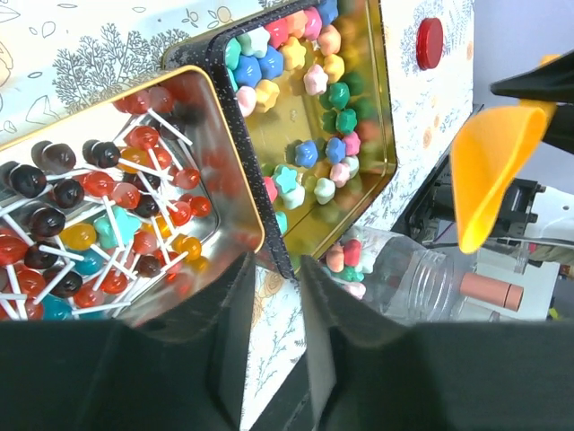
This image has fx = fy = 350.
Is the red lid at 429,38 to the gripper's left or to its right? right
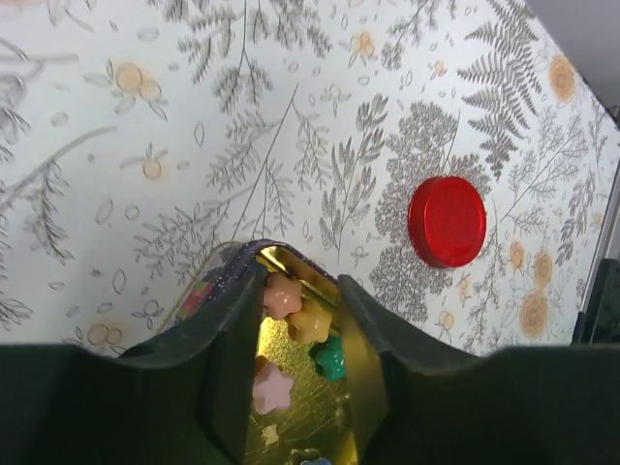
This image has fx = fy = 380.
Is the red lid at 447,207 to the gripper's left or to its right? right
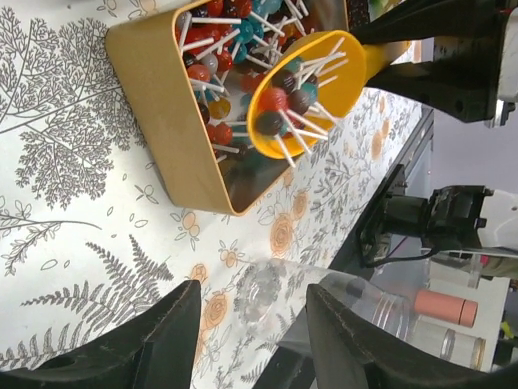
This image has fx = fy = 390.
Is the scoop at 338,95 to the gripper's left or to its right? right
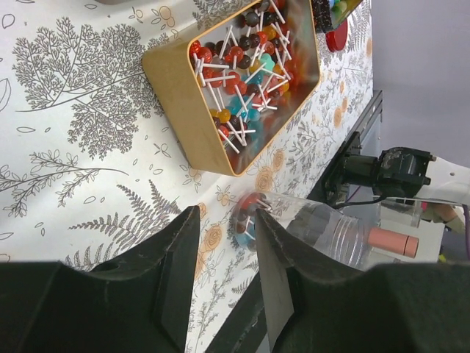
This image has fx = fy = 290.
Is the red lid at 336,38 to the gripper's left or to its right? right
